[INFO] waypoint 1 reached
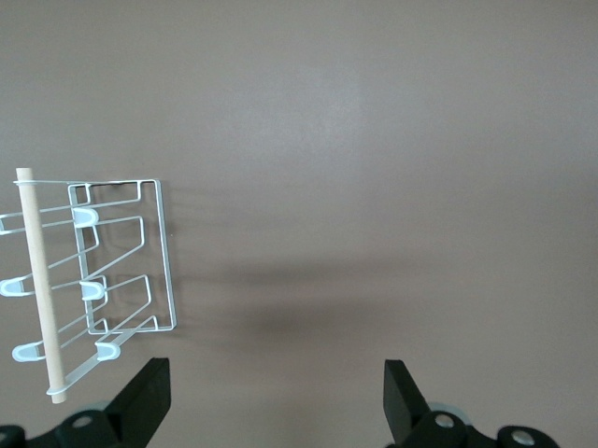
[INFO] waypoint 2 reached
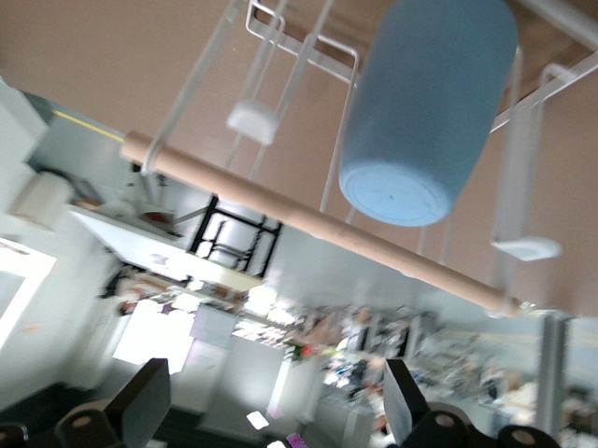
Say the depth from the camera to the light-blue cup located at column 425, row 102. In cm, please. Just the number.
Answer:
16.3
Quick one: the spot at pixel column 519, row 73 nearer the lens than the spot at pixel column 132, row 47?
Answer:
Yes
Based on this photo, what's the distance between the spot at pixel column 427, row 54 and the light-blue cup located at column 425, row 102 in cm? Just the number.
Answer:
2.9
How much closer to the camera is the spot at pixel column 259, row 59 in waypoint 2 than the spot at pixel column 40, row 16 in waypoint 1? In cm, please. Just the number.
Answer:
20.2
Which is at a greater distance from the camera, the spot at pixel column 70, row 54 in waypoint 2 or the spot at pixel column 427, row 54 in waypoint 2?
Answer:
spot at pixel column 70, row 54 in waypoint 2
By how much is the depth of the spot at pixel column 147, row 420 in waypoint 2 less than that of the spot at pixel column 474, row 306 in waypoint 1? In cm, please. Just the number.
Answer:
40.8
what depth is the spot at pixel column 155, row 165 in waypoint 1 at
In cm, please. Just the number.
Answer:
52.0
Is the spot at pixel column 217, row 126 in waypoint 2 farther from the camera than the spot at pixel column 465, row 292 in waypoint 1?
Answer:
No
